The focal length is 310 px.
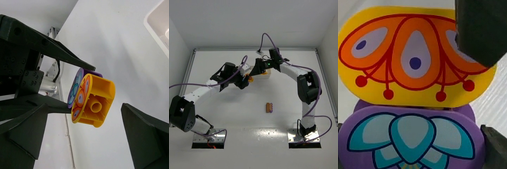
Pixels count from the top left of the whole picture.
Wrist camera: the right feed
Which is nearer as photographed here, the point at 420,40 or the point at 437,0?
the point at 420,40

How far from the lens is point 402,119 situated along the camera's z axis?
126 mm

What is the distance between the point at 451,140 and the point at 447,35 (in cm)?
4.3

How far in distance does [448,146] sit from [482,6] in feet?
0.239

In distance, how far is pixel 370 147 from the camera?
129 mm

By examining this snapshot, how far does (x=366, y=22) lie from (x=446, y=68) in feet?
0.114

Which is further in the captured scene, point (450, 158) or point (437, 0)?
point (437, 0)

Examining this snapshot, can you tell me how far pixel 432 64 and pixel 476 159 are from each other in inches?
1.75

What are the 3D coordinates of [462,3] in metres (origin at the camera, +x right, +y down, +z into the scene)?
(0.009, -0.018, 0.071)

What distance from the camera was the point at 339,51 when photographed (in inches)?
4.70

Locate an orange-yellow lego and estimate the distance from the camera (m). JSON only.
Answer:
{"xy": [407, 55], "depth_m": 0.119}

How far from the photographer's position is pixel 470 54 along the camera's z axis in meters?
0.079

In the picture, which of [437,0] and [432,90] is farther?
[437,0]

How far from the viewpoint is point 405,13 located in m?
0.116

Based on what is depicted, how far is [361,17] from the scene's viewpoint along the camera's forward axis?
11.7 centimetres

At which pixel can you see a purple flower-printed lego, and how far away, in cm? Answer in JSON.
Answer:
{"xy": [407, 161], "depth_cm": 13.0}

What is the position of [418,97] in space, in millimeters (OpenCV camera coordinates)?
(-2, 5, 123)

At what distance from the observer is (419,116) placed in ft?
0.412

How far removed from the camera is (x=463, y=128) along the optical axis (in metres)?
0.126
